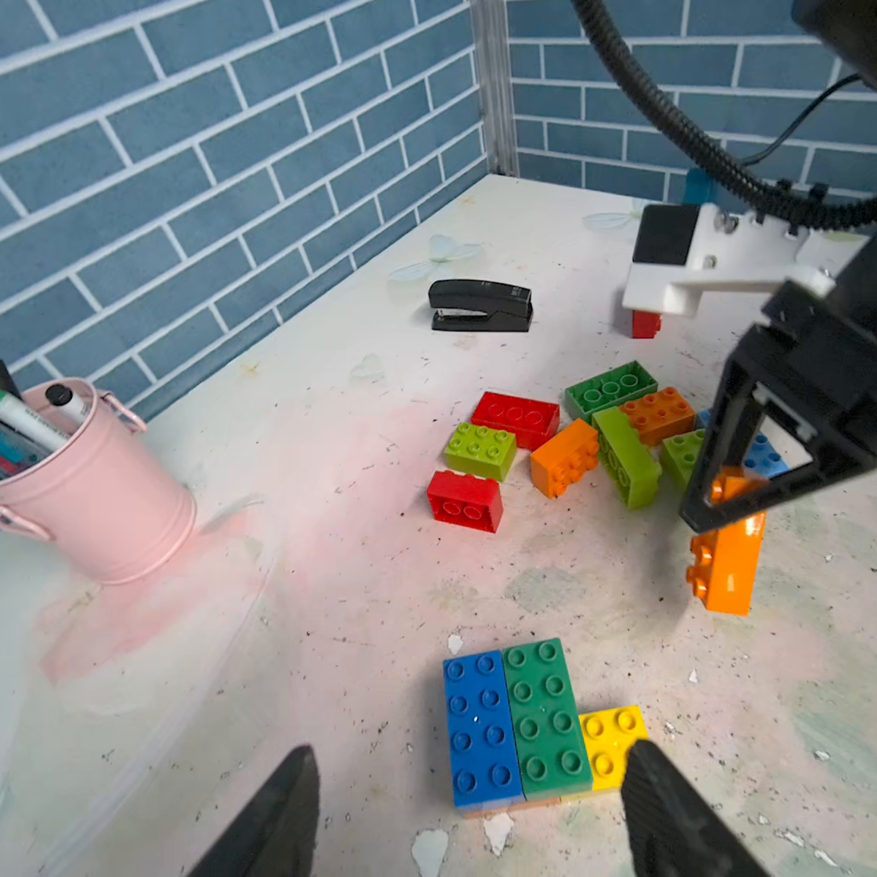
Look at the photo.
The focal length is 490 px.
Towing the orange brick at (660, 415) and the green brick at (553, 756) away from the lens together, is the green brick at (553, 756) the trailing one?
yes
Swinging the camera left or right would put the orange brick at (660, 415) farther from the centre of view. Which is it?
left
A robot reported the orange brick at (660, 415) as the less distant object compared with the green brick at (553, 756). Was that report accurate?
no
